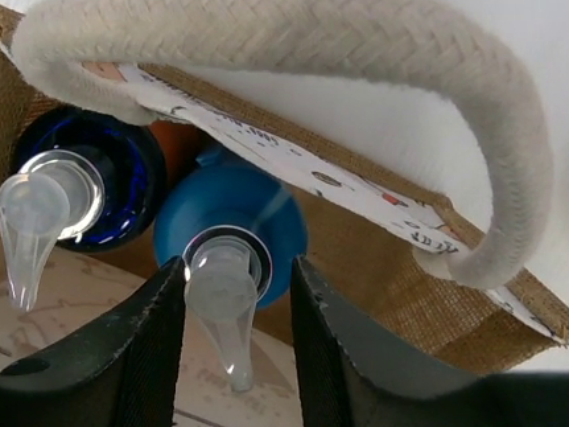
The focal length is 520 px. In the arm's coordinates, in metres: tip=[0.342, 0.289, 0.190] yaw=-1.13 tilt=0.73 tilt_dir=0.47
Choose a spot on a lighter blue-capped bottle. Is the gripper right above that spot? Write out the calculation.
Lighter blue-capped bottle: at (230, 218)
Where the gripper would land: (236, 263)
Offset right in the picture ≈ -0.003 m
Offset up in the picture ≈ 0.010 m
Picture right, in the arm's axes = (cos(yaw), sin(yaw)) = (cos(-1.13), sin(-1.13)) = (0.427, -0.904)
Picture up, in the arm's axes = (-sin(yaw), cos(yaw)) = (0.904, 0.427)
Move = offset right × picture right + offset up × picture up = -0.003 × (0.427, -0.904) + 0.010 × (0.904, 0.427) = (0.008, 0.007) m
Target = tip + move = (0.342, 0.289) + (0.008, 0.007) = (0.350, 0.296) m
Distance to move = √(0.008² + 0.007²) = 0.011 m
Lined up (within 0.02 m)? 0.011 < 0.02, so yes
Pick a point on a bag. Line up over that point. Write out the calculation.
Bag: at (485, 331)
Where the gripper would land: (236, 263)
Offset right in the picture ≈ 0.090 m
Offset up in the picture ≈ -0.034 m
Picture right, in the arm's axes = (cos(yaw), sin(yaw)) = (cos(-1.13), sin(-1.13)) = (0.427, -0.904)
Picture up, in the arm's axes = (-sin(yaw), cos(yaw)) = (0.904, 0.427)
Move = offset right × picture right + offset up × picture up = 0.090 × (0.427, -0.904) + (-0.034) × (0.904, 0.427) = (0.008, -0.096) m
Target = tip + move = (0.342, 0.289) + (0.008, -0.096) = (0.350, 0.193) m
Distance to move = √(0.008² + (-0.096)²) = 0.096 m
Lined up before moving (within 0.02 m)? 0.096 ≥ 0.02, so no
